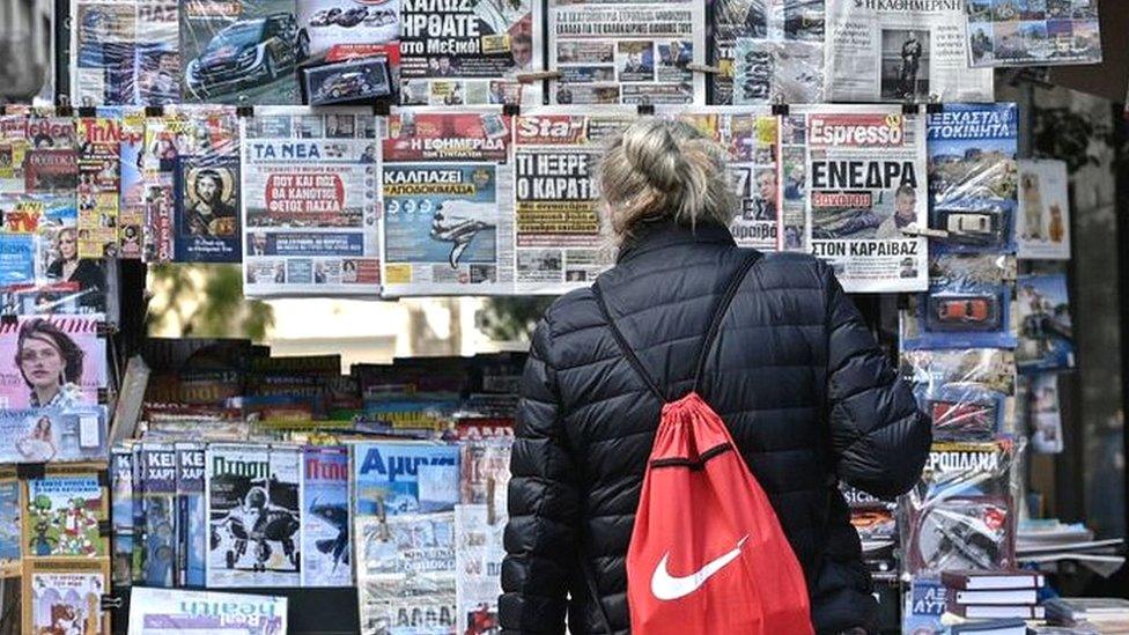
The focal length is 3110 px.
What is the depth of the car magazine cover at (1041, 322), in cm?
1067.2
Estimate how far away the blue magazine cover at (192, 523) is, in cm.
789.1
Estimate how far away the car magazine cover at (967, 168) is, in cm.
783.6
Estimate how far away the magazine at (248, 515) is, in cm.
788.3
